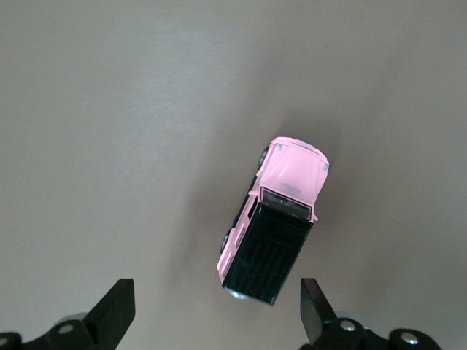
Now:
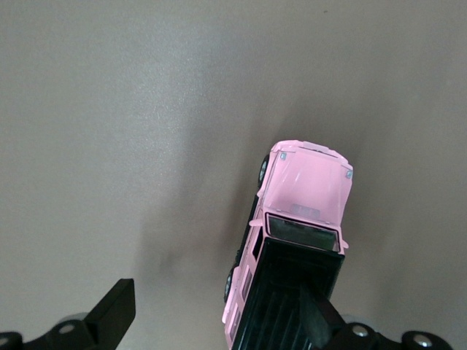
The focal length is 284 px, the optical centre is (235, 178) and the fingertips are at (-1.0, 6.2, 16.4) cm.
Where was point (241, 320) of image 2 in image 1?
[233, 261]
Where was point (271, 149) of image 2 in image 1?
[271, 142]
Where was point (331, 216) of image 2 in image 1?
[308, 196]
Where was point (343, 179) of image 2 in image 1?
[320, 170]
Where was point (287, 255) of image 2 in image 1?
[273, 217]
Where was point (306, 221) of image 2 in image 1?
[289, 197]
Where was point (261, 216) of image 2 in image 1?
[258, 189]
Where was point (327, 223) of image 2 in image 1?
[304, 201]
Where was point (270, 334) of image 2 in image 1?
[253, 272]
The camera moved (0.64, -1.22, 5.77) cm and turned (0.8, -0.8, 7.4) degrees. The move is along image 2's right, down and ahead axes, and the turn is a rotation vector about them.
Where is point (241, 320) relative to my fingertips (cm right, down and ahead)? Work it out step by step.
Match in image 1: (233, 261)
Lens distortion: small
With the camera's turn undone = (233, 261) rotated by (-0.8, 0.8, -7.4) degrees = (248, 265)
Parallax in y = 265 − 320 = -55 px
Pixels from centre = 265 − 178 = 87 px
Depth = (focal length × move down − pixels from centre × move ahead) ÷ parallax = (284 × (-1.22) − 87 × 5.77) ÷ (-55) = (-346.48 − 501.99) ÷ (-55) = -848.47 ÷ (-55) = 15.4 cm
Right of the camera = (x − centre x) × depth ÷ focal length = (241 − 235) × 15.4 ÷ 284 = 0.3 cm
Down from the camera = (y − centre y) × depth ÷ focal length = (320 − 178) × 15.4 ÷ 284 = 7.7 cm
Offset = (right, down, depth) − fingertips = (0.3, 7.7, 15.4) − (-1.0, 6.2, 16.4) = (1.3, 1.5, -1.0) cm
Would the fingertips close on that exact spot? maybe
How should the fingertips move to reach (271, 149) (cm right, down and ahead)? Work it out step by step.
Match in image 1: (271, 142)
Lens distortion: small
With the camera's turn undone = (271, 142) rotated by (-0.8, 0.8, -7.4) degrees = (270, 141)
Parallax in y = 141 − 149 = -8 px, too small to triangulate
Estimated depth ≈ 16.9 cm
Right of the camera = (x − centre x) × depth ÷ focal length = (271 − 235) × 16.9 ÷ 284 = 2.1 cm
Down from the camera = (y − centre y) × depth ÷ focal length = (149 − 178) × 16.9 ÷ 284 = -1.7 cm
Offset = (right, down, depth) − fingertips = (2.1, -1.7, 16.9) − (-1.0, 6.2, 16.4) = (3.1, -7.9, 0.5) cm
Would the fingertips close on that exact spot? no
